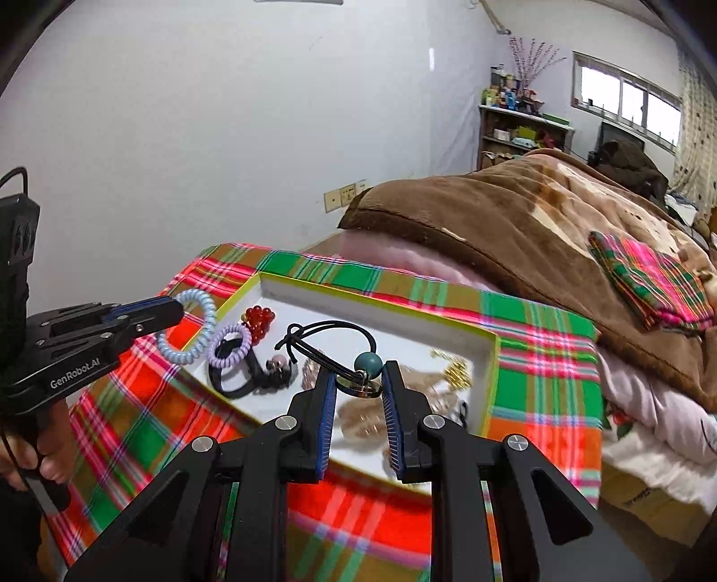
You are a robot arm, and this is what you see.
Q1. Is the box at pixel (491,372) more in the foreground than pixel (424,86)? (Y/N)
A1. Y

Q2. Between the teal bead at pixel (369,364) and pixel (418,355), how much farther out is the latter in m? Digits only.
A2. 0.130

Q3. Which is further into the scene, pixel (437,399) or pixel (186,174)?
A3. pixel (186,174)

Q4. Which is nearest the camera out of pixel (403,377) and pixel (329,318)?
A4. pixel (403,377)

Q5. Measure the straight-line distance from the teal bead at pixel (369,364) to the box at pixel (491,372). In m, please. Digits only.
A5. 0.138

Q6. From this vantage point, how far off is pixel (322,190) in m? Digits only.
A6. 1.092

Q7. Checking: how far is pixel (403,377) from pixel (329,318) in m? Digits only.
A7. 0.131

